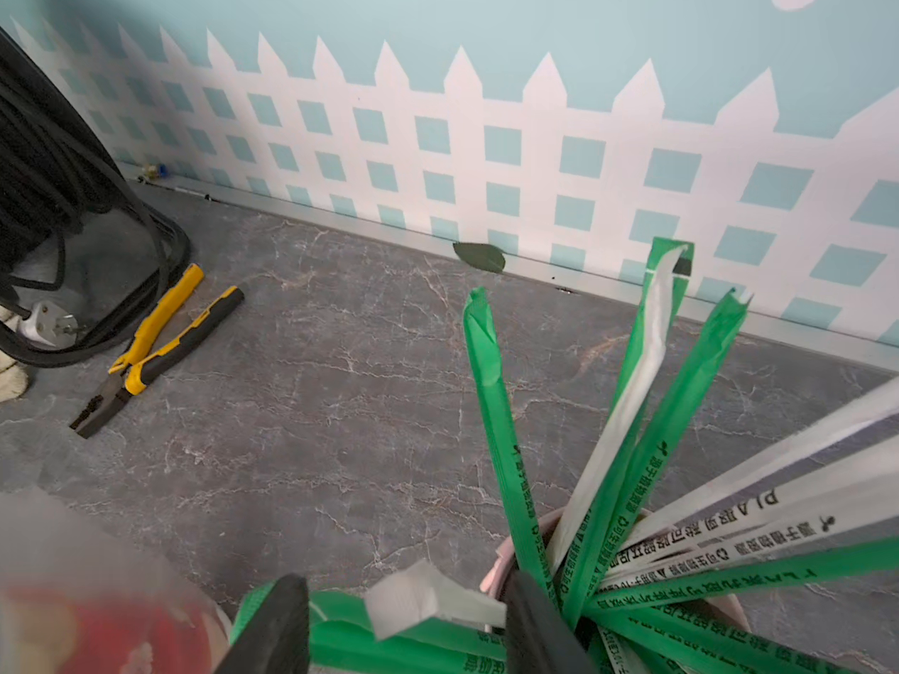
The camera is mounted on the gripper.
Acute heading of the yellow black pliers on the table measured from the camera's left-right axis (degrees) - 42°
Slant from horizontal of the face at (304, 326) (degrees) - 0°
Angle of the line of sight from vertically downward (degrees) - 34°
